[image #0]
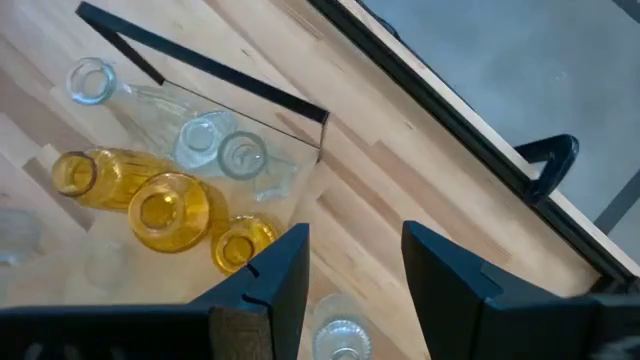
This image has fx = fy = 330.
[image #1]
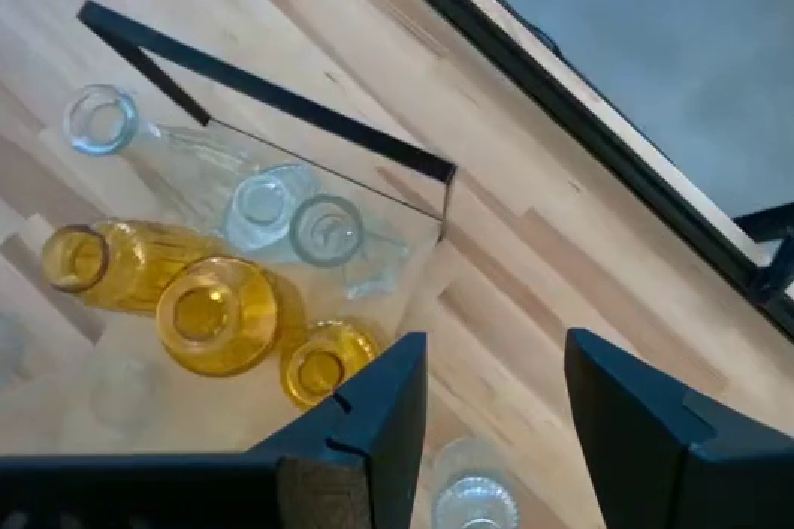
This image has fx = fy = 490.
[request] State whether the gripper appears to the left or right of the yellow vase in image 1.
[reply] right
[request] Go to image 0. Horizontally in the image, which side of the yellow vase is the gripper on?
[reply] right
